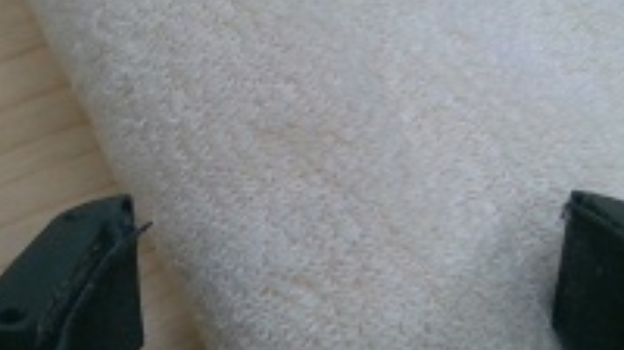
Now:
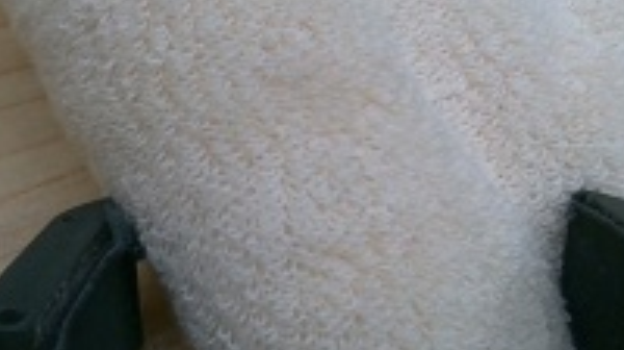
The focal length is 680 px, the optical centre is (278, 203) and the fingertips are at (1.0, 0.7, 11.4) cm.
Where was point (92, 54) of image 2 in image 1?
[129, 114]
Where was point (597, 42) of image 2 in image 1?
[565, 80]
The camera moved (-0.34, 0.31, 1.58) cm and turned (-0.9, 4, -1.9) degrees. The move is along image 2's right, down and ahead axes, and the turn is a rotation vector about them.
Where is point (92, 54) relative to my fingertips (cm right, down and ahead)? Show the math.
In image 1: (129, 114)
Lens distortion: small
With the camera's turn undone = (129, 114) rotated by (0.9, -4, 1.9) degrees = (81, 96)
Parallax in y = 96 - 54 = 42 px
Pixels from centre = 96 - 203 = -107 px
Depth = (focal length * move down - pixels from centre * move ahead) / parallax = (680 * 0.31 - (-107) * 1.58) / 42 = (210.8 - (-169.06)) / 42 = 379.86 / 42 = 9.0 cm
Right of the camera = (x - centre x) * depth / focal length = (92 - 278) * 9.0 / 680 = -2.5 cm
Down from the camera = (y - centre y) * depth / focal length = (54 - 203) * 9.0 / 680 = -2.0 cm
From the fingertips = (right, down, depth) - fingertips = (-2.5, -2.0, 9.0) - (1.0, 0.7, 11.4) = (-3.5, -2.7, -2.4) cm
Between the fingers? no
